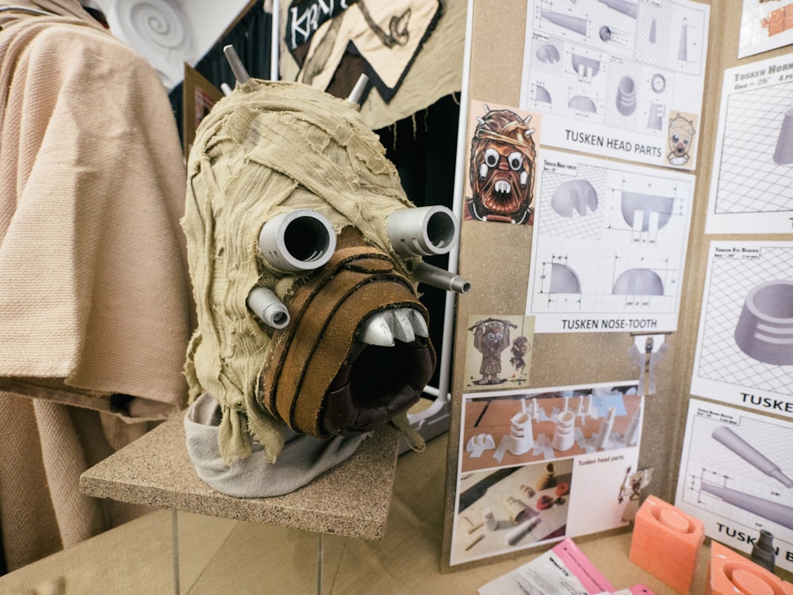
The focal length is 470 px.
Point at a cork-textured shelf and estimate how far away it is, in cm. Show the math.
Position in the image: (301, 508)
Edges: (82, 474), (389, 496)
Apparent size = sqrt((389 - 82)**2 + (496 - 474)**2) = 308 px
Physical size ~ 29.2 cm
Distance = focal length * physical size / apparent size = 470 * 29.2 / 308 = 44.6 cm
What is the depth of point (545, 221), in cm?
57.2
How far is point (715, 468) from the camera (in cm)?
62.7
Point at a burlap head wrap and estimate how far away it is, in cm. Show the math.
Position in the image: (232, 212)
Edges: (223, 456), (312, 89)
Apparent size = sqrt((312 - 223)**2 + (456 - 89)**2) = 378 px
Physical size ~ 34.0 cm
Distance = focal length * physical size / apparent size = 470 * 34.0 / 378 = 42.3 cm
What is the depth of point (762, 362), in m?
0.591
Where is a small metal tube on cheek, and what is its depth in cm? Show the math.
Position in the image: (441, 278)
Edges: (414, 269), (470, 288)
Apparent size = sqrt((470 - 414)**2 + (288 - 269)**2) = 59 px
Physical size ~ 5.4 cm
Distance = focal length * physical size / apparent size = 470 * 5.4 / 59 = 43.0 cm
